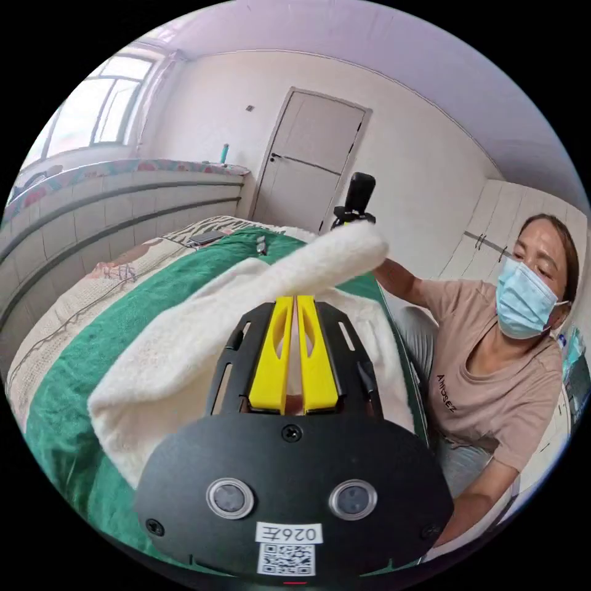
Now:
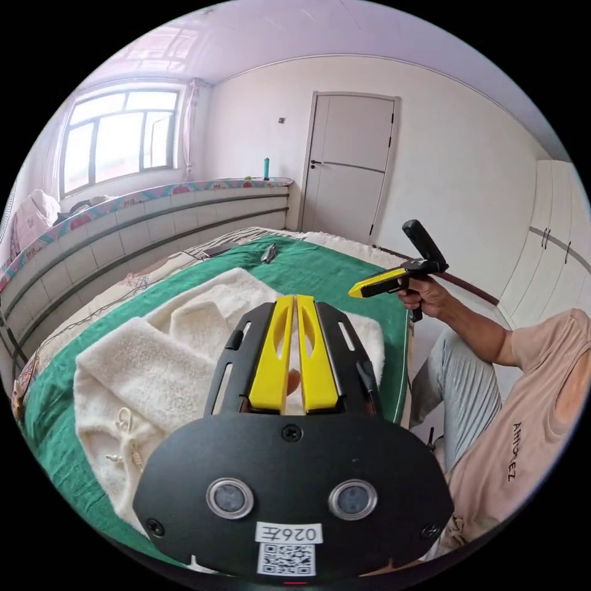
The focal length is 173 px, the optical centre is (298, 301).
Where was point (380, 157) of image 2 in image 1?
[339, 160]
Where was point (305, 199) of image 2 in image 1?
[259, 191]
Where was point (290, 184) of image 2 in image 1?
[246, 174]
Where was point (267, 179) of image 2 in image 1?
[225, 166]
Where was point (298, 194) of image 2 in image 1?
[253, 185]
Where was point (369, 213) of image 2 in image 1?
[320, 211]
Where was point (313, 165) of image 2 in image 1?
[273, 158]
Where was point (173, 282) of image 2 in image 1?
[178, 273]
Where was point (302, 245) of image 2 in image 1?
[285, 239]
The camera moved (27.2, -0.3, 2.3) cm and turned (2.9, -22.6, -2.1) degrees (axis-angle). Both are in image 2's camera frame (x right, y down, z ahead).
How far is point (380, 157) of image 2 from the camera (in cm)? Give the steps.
In image 1: (339, 160)
Lens distortion: too large to triangulate
Estimated depth ≈ 148.6 cm
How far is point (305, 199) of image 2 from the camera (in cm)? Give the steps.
In image 1: (259, 191)
Lens distortion: too large to triangulate
Estimated depth ≈ 221.5 cm
